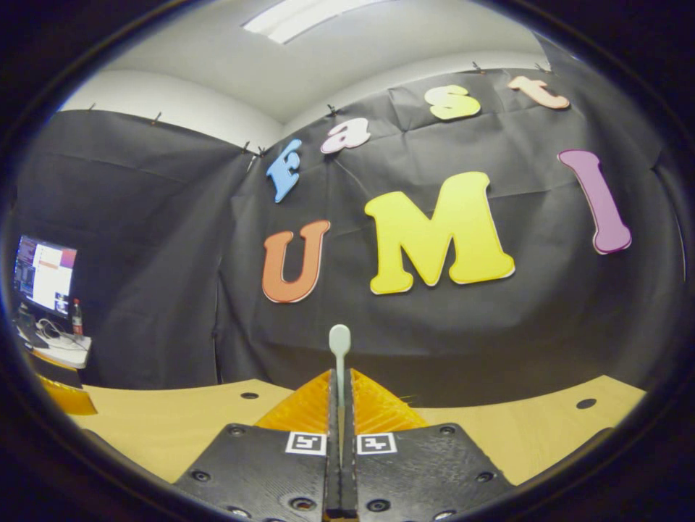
Checking the spot at pixel [465, 249] against the spot at pixel [526, 344], the farther from the camera turns out to be the spot at pixel [465, 249].
From the spot at pixel [526, 344] to the spot at pixel [334, 426] it is 47.0 cm.
Between the spot at pixel [413, 142] and the spot at pixel [365, 417], the one that lies farther from the camera is the spot at pixel [413, 142].
From the viewpoint of this photo, the spot at pixel [489, 317] is 40.2 cm away.
In camera coordinates, the spot at pixel [334, 426] has a depth of 7.6 cm.
The actual distance between the spot at pixel [223, 213] and the spot at pixel [489, 317] is close to 126.4 cm.
The Euclidean distance from the spot at pixel [413, 142] to the spot at pixel [365, 417] measures 78.9 cm.
From the viewpoint of this photo, the spot at pixel [223, 213] is 110.6 cm away.
